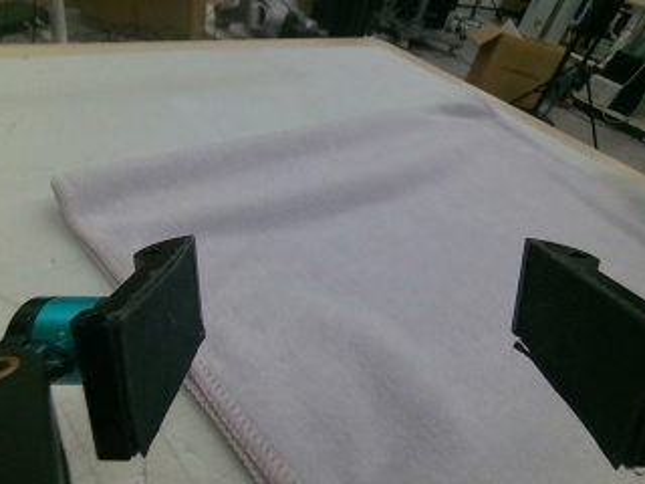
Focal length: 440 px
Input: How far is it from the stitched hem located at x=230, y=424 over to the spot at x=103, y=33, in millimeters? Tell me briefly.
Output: It comes to 2338 mm.
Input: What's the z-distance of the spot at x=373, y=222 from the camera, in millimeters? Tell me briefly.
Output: I'd say 248 mm.
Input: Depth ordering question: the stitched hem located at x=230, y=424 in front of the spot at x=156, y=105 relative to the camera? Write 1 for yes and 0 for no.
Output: 1
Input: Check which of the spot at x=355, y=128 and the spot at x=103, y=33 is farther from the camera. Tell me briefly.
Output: Looks like the spot at x=103, y=33.
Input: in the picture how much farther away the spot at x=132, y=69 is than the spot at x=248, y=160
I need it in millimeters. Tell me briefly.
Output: Around 58 mm deeper.
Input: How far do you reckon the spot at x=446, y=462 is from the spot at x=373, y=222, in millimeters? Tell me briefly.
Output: Estimated: 132 mm.
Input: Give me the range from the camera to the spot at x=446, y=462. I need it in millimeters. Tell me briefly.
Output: Roughly 150 mm from the viewpoint.
